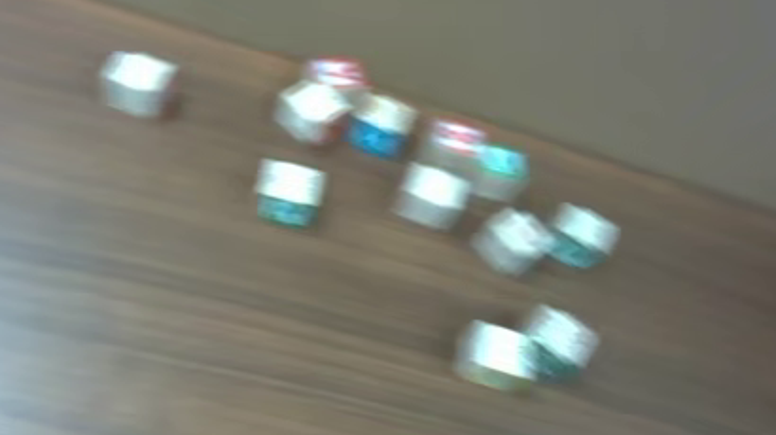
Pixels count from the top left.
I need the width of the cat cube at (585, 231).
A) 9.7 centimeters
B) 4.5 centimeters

B)

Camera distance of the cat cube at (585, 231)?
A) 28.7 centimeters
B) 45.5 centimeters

B)

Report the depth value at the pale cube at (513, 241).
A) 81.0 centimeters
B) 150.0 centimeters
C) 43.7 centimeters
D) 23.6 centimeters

C)

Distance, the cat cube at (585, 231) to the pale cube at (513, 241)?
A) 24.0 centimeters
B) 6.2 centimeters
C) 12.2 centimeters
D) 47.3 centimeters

B)

